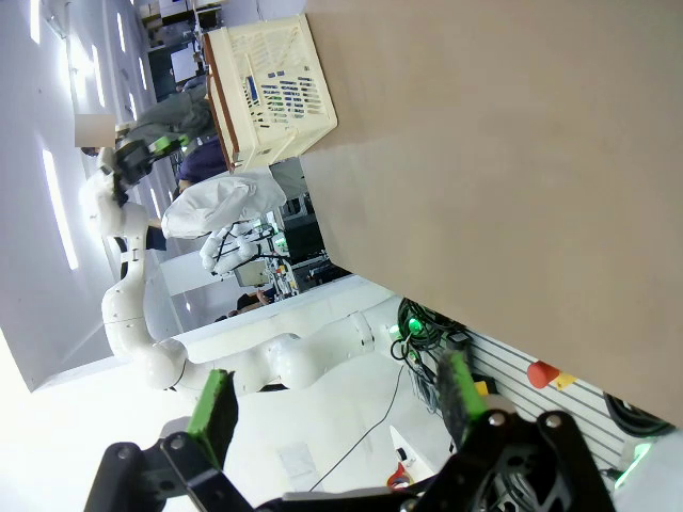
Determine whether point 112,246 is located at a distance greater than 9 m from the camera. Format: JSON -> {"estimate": false}
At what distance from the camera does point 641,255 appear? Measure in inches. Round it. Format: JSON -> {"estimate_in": 8}
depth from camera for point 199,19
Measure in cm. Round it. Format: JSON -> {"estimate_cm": 491}
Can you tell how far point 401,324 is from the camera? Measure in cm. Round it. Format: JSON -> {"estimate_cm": 94}
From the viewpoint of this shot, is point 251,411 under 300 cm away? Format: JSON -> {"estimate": true}
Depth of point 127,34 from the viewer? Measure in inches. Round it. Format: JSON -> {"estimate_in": 182}
